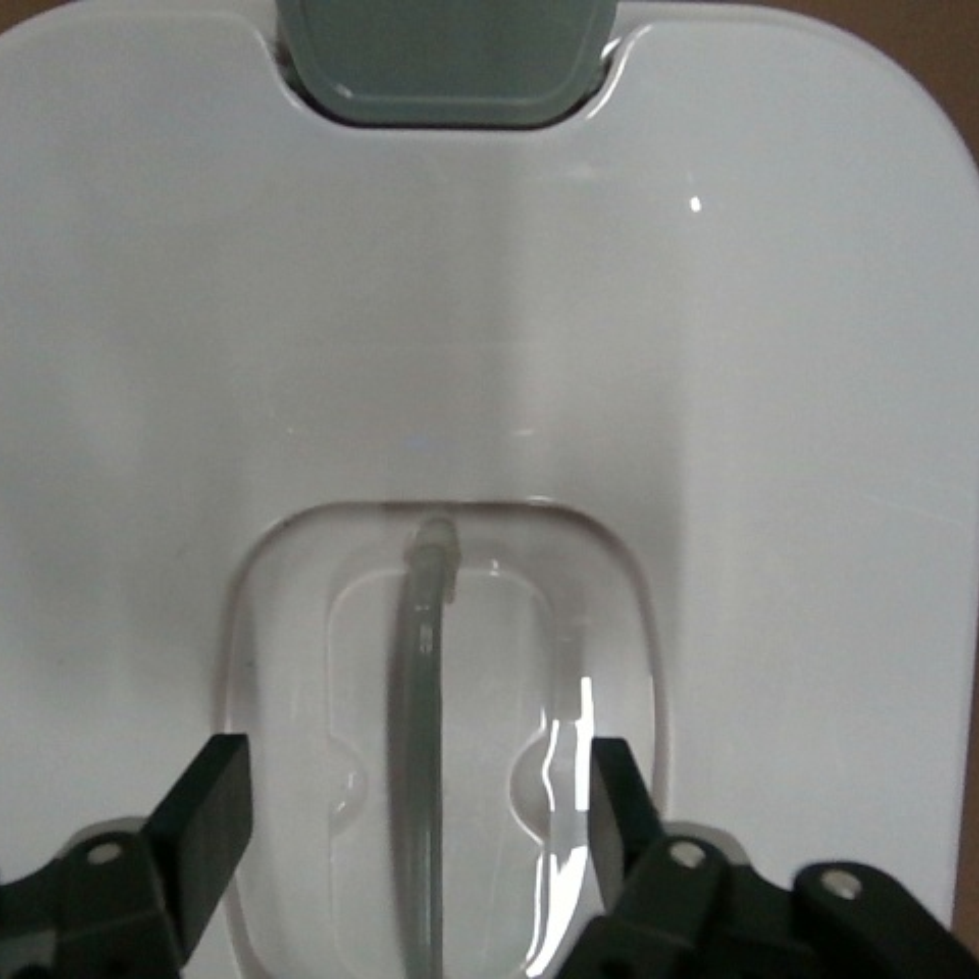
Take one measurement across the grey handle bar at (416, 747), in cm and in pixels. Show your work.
True size: about 1.1 cm
Opposite edges: (391, 747), (442, 749)
Size in pixels = sqrt((442 - 391)^2 + (749 - 747)^2) = 51 px
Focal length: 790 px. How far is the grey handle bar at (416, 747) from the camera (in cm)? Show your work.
Distance from the camera = focal length * true size / size in pixels = 790 * 1.1 / 51 = 17.0 cm
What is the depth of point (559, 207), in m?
0.152
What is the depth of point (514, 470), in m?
0.162
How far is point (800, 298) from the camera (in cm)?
15.5
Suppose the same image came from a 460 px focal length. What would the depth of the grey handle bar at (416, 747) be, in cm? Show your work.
Distance from the camera = focal length * true size / size in pixels = 460 * 1.1 / 51 = 9.9 cm
